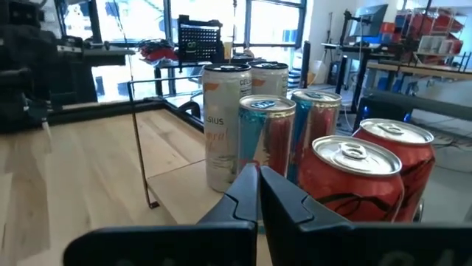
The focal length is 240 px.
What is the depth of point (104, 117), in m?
0.685
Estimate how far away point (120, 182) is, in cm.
40.0
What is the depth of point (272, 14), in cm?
479.3
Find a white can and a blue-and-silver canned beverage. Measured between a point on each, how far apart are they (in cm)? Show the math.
White can: pixel (269, 72), depth ≈ 28.7 cm
Blue-and-silver canned beverage: pixel (266, 110), depth ≈ 20.7 cm
Difference in the image plane ≈ 5.4 cm
Depth difference = 28.7 − 20.7 = 8.0 cm
Distance = √(difference in the image plane² + depth difference²) = √(5.4² + 8.0²) = 9.7 cm
